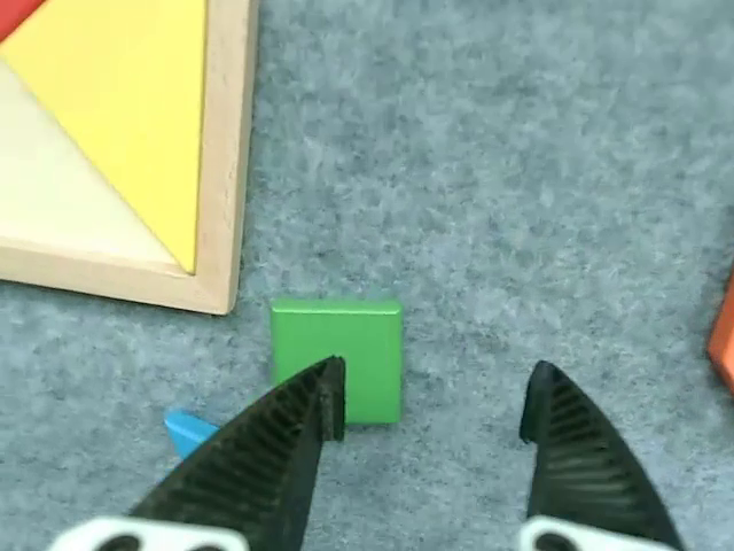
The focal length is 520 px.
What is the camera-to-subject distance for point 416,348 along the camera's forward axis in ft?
0.484

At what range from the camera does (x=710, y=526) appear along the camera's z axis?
15.9cm

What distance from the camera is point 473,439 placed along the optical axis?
0.155 m

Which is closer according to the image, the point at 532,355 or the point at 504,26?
the point at 504,26

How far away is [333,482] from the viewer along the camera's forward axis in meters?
0.161

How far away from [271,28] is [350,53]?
20 millimetres

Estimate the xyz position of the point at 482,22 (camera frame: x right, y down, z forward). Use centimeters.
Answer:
(2.4, -6.1, 12.5)

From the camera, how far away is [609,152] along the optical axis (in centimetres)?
13.1

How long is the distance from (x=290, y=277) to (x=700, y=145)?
0.111m

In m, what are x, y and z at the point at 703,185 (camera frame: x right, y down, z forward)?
(0.082, -0.023, 0.132)

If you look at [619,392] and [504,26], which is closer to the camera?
[504,26]

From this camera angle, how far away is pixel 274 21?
128mm

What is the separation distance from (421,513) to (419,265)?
80 millimetres

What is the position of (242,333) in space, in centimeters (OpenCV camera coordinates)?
(-4.0, 1.7, 14.9)

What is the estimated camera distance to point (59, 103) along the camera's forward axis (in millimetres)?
126

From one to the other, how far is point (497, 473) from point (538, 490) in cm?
7.9

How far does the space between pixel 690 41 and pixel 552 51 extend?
0.033 m

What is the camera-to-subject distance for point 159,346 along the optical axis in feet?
0.496

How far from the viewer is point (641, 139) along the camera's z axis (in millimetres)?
130
